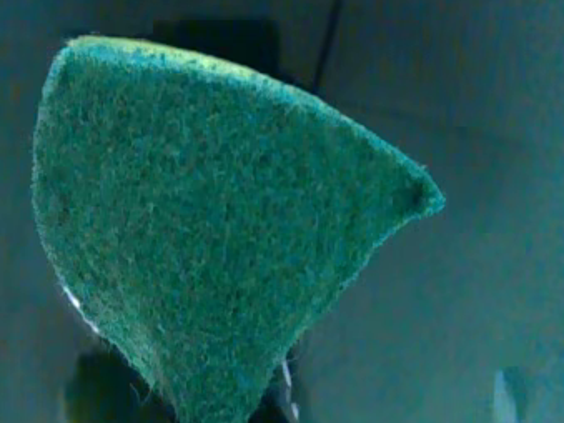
Question: Estimate depth: the point at (157,273). [cm] Just the number.
Answer: 7.4

Question: Check whether the distance from the camera to the point at (428,74) is below 20 centimeters. (yes/no)
Answer: Yes.

Question: What is the depth value of the point at (411,19) (cm)? Just the number.
Answer: 11.7

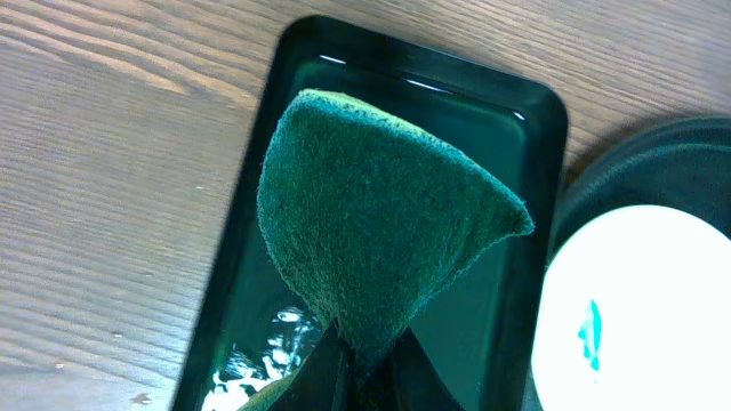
Question: Estimate depth: the point at (592,236). [cm] Just the number.
Answer: 25.6

Question: Check whether the distance from the camera to the point at (139,143) is below 10 centimeters. (yes/no)
Answer: No.

Question: What is the depth value of the point at (186,186) (cm)? Just the number.
Answer: 23.5

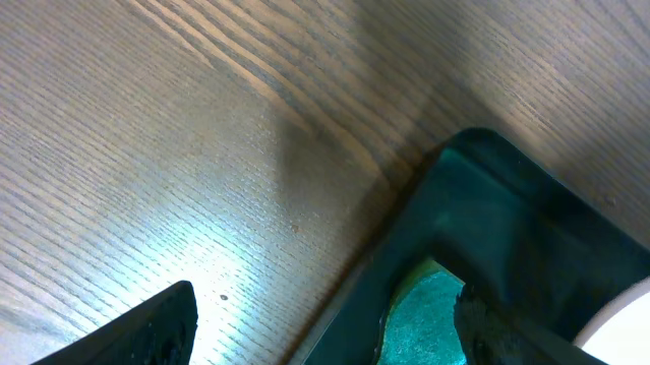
Question: Estimate depth: the point at (215,226). [cm] Just the number.
Answer: 20.8

Question: Check whether the distance from the camera to the point at (198,303) is below 27 centimeters. (yes/no)
Answer: Yes.

Question: What is the depth value of the point at (223,205) (cm)? Just the number.
Answer: 20.8

